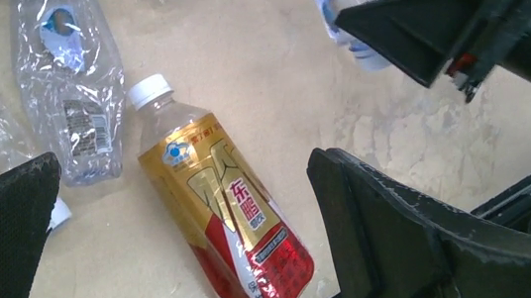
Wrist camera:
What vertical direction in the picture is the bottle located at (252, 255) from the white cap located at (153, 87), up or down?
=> Down.
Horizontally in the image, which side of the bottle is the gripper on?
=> Left.
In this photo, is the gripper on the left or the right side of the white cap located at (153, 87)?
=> Right.
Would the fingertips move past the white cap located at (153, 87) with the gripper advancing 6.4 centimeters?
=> No.
